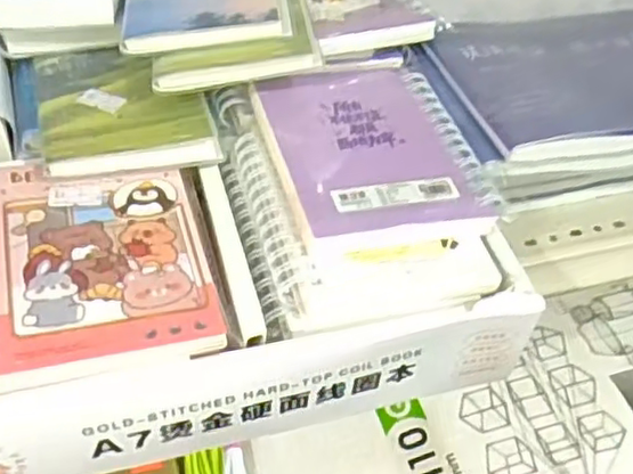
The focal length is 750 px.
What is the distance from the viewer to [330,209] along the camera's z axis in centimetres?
31.0

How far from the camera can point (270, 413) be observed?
30.6 centimetres

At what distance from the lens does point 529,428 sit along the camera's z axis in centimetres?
52.9

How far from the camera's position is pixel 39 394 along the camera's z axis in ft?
0.89

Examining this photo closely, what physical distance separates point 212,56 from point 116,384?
6.13 inches

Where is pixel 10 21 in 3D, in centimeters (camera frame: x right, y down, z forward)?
(-15.2, -10.7, 37.9)

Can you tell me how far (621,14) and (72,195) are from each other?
333mm

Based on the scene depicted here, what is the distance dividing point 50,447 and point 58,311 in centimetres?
4.9

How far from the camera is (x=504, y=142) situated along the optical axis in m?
0.35

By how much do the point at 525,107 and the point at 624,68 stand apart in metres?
0.08

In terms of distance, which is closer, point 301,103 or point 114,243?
point 114,243

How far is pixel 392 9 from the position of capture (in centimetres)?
39.9

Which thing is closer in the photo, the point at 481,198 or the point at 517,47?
the point at 481,198

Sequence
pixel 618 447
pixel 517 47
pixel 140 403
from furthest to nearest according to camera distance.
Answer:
pixel 618 447 → pixel 517 47 → pixel 140 403

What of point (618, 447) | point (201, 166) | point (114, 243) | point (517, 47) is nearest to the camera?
point (114, 243)

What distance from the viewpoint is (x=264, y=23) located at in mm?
349

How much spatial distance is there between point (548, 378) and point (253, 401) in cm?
33.7

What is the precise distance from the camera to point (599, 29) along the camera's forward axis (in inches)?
17.00

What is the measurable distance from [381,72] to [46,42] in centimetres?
17.3

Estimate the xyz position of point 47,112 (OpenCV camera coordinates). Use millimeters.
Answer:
(-125, -58, 353)

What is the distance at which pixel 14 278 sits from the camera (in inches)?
11.48

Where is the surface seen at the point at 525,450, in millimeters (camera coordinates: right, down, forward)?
(146, 149, 518)

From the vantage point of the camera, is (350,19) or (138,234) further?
(350,19)
